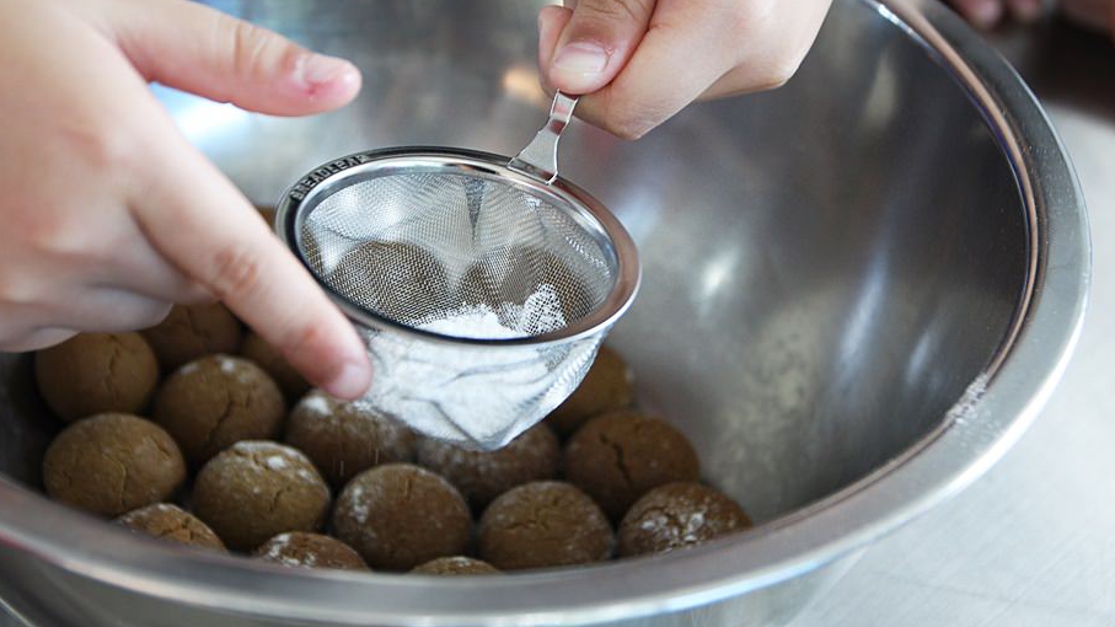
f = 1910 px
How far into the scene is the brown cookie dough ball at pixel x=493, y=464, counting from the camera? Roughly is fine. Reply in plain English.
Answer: The brown cookie dough ball at pixel x=493, y=464 sits 422 mm from the camera.
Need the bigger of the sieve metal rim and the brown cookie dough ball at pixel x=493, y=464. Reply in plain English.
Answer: Comparing the sieve metal rim with the brown cookie dough ball at pixel x=493, y=464 by longest dimension, the larger is the sieve metal rim.
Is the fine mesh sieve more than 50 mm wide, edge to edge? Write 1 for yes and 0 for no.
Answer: 1
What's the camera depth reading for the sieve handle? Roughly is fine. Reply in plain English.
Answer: The estimated depth of the sieve handle from the camera is 389 mm.
